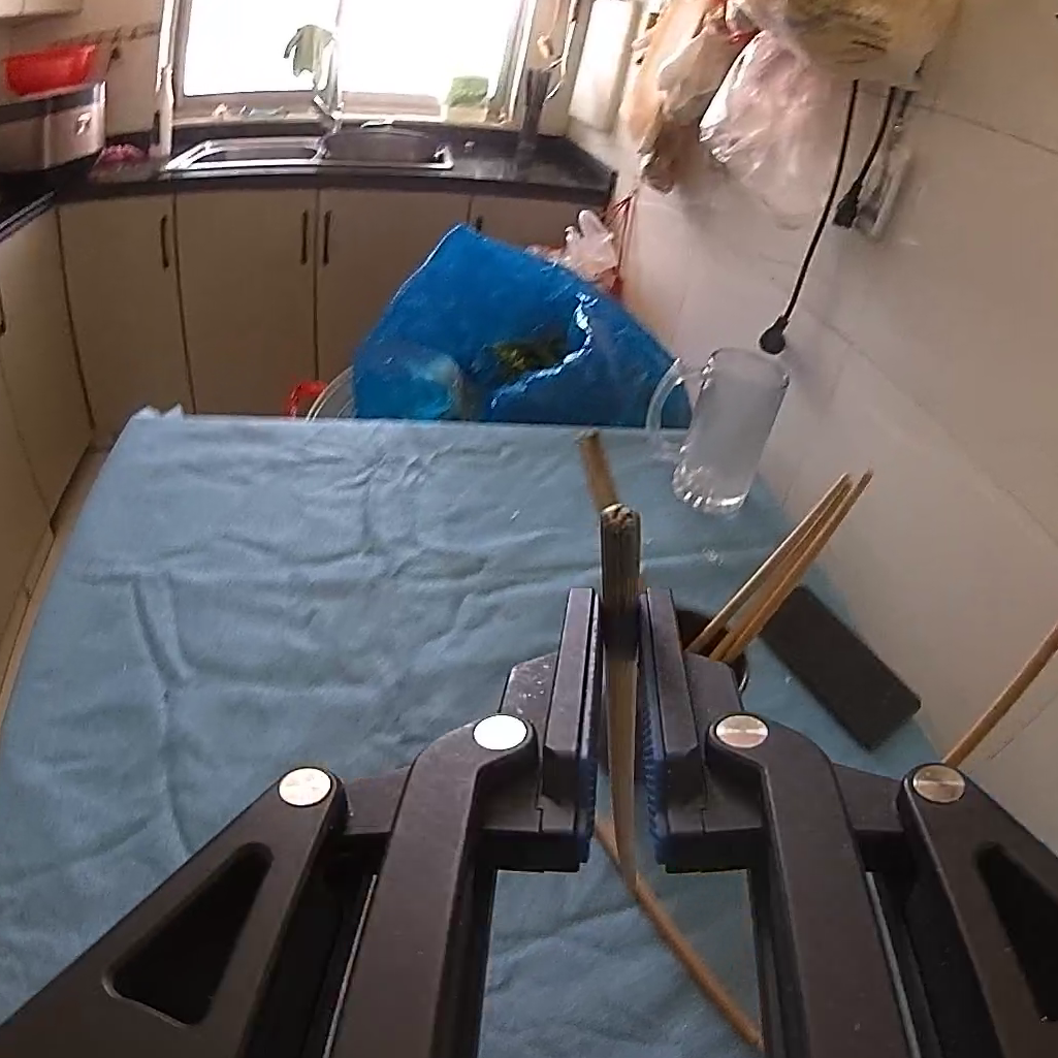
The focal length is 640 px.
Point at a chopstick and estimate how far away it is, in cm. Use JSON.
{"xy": [830, 523], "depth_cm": 35.6}
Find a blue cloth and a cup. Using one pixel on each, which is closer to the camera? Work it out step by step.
Blue cloth: pixel (267, 598), depth ≈ 42.2 cm
Cup: pixel (743, 388), depth ≈ 57.2 cm
Compare the depths: 42.2 < 57.2
Closer to the camera: blue cloth
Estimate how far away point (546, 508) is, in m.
0.590
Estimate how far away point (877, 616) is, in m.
0.672
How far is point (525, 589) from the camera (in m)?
0.501
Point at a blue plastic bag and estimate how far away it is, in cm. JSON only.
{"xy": [491, 309], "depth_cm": 89.0}
